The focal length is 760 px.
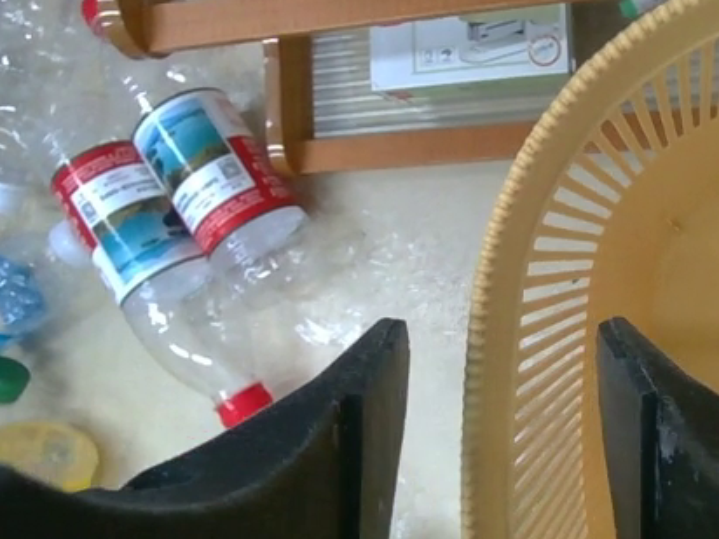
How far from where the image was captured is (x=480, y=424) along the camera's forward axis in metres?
0.148

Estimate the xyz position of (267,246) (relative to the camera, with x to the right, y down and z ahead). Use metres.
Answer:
(-0.051, -0.013, 0.456)

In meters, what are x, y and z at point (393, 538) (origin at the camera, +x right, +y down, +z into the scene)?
(0.022, 0.168, 0.479)

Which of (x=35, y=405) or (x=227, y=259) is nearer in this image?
(x=227, y=259)

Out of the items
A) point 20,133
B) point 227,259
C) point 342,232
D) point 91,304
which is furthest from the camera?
point 91,304

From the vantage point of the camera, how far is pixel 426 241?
46.7 centimetres

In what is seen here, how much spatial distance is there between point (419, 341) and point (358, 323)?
0.042 meters

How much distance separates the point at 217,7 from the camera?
33.4 cm

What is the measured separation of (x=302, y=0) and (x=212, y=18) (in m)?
0.043

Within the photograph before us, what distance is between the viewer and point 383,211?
0.478m

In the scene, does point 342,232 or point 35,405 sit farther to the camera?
point 35,405

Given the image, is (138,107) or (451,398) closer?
(451,398)

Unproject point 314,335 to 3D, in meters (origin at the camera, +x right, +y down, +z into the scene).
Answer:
(-0.026, 0.042, 0.498)

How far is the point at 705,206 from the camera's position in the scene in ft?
1.302

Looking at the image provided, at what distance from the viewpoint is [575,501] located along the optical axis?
17.6 centimetres

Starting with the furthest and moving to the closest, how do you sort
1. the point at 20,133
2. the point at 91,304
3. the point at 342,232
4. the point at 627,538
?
the point at 91,304
the point at 20,133
the point at 342,232
the point at 627,538

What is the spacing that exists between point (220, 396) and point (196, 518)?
17.07 inches

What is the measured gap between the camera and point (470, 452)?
148 mm

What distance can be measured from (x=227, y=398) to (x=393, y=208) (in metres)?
0.151

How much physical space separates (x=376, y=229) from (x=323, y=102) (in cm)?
8.5

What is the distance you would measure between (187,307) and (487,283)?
0.361 m

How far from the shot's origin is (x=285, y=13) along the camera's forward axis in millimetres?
323

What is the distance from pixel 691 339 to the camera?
40.1cm
